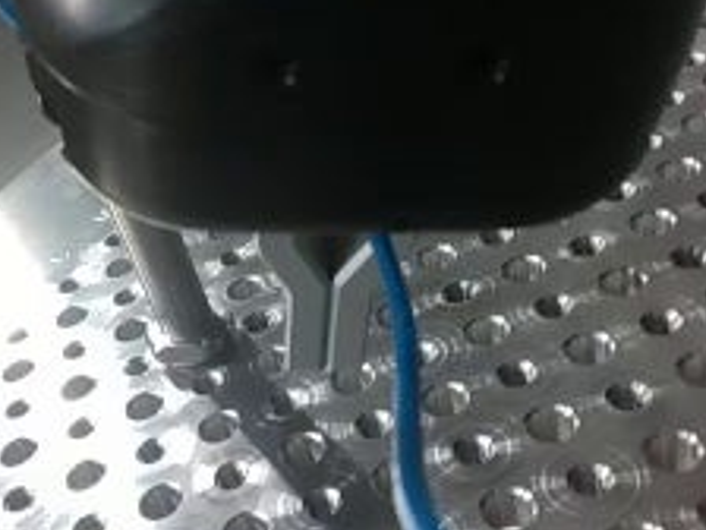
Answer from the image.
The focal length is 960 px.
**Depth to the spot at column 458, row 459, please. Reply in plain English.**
The camera sees the spot at column 458, row 459 at a depth of 16.9 centimeters.

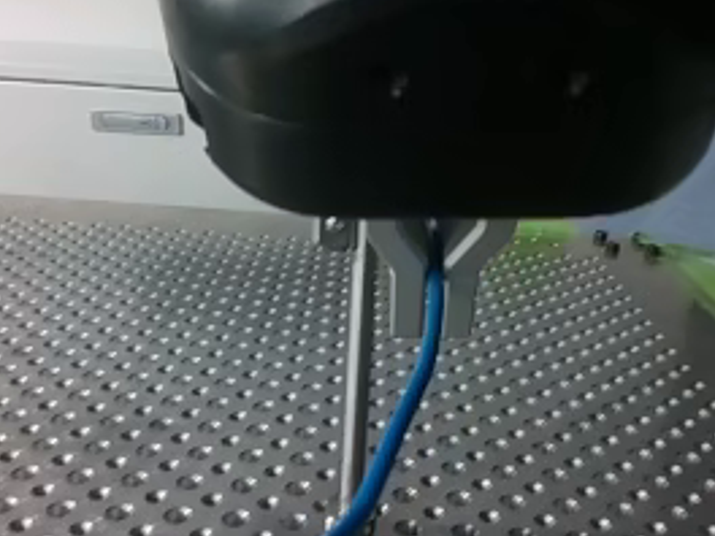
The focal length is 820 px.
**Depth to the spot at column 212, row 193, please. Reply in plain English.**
The camera sees the spot at column 212, row 193 at a depth of 111.1 centimeters.

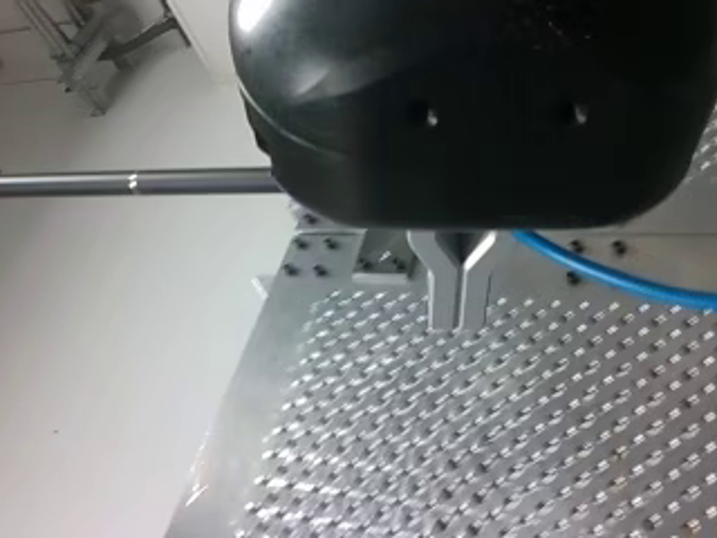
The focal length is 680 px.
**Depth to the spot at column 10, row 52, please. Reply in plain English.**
The camera sees the spot at column 10, row 52 at a depth of 257.0 centimeters.

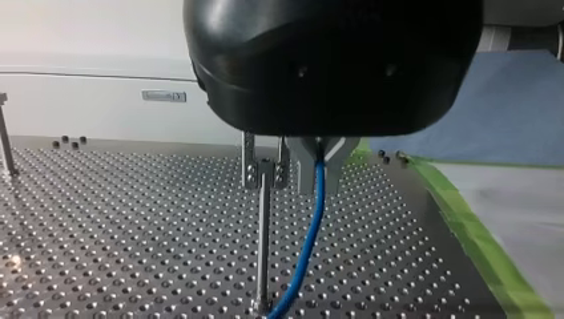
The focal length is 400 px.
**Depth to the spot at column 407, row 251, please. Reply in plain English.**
The camera sees the spot at column 407, row 251 at a depth of 40.7 centimeters.

